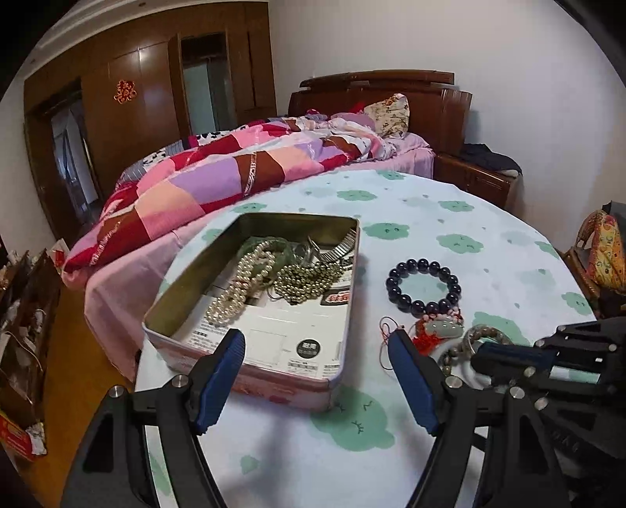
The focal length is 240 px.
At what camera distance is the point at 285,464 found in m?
0.110

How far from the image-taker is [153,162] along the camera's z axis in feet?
4.189

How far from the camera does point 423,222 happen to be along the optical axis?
332 millimetres

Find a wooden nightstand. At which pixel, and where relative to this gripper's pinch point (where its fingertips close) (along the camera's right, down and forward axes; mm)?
(477, 176), offset (950, -579, 967)

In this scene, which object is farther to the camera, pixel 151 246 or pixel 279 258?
pixel 151 246

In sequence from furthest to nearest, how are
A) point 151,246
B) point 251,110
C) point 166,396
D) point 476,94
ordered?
1. point 251,110
2. point 476,94
3. point 151,246
4. point 166,396

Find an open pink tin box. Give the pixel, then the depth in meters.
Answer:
(250,377), 0.130 meters

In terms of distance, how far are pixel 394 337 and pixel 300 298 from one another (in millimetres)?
130

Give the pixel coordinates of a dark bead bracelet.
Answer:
(423, 285)

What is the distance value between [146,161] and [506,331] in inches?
80.41

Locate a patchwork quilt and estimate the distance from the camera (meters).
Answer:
(219,172), 0.770 meters

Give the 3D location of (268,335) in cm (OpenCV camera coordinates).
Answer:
(-4.0, 5.6, 19.6)

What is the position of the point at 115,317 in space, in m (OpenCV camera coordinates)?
(-0.663, 0.159, 0.580)

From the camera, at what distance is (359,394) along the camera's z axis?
0.154 meters

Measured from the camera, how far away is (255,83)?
251.0cm

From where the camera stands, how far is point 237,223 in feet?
0.923

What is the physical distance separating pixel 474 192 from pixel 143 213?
163.6 cm

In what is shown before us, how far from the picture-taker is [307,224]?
28.5 centimetres

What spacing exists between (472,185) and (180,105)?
3056 millimetres

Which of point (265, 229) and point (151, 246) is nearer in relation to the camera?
point (265, 229)

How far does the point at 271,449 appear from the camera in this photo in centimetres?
11.9
